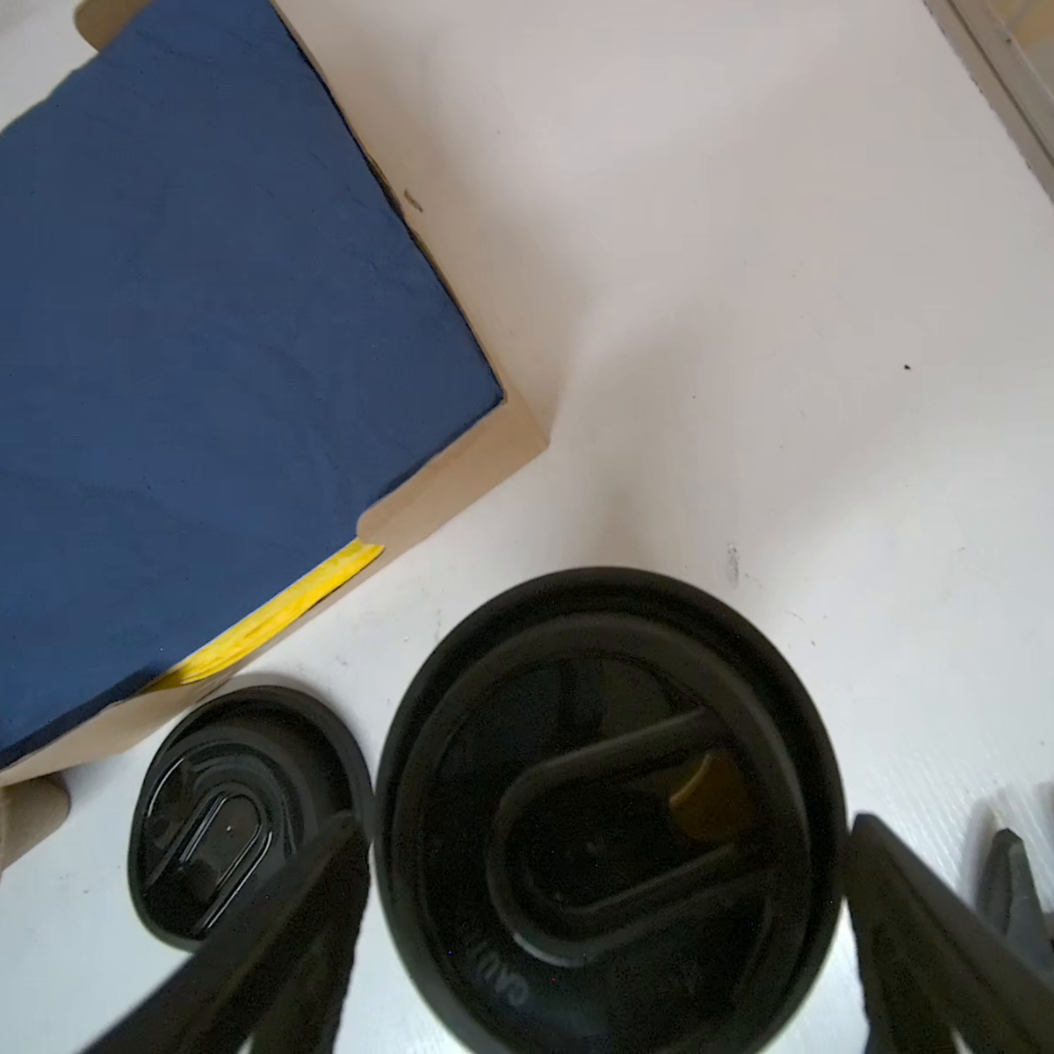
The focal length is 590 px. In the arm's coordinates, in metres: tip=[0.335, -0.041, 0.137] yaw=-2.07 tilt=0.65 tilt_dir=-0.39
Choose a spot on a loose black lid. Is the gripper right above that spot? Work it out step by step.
Loose black lid: at (238, 819)
Spot straight below the gripper: (607, 813)
Gap right in the picture ≈ -0.135 m
Gap up in the picture ≈ -0.030 m
Picture right, in the arm's axes = (cos(yaw), sin(yaw)) = (cos(-2.07), sin(-2.07)) = (-0.479, -0.878)
Picture up, in the arm's axes = (-sin(yaw), cos(yaw)) = (0.878, -0.479)
Move = gap right × picture right + gap up × picture up = -0.135 × (-0.479, -0.878) + (-0.030) × (0.878, -0.479) = (0.038, 0.133) m
Target = tip + move = (0.335, -0.041) + (0.038, 0.133) = (0.373, 0.092) m
Length of the move = √(0.038² + 0.133²) = 0.138 m
Lined up (within 0.02 m)? 0.138 ≥ 0.02, so no
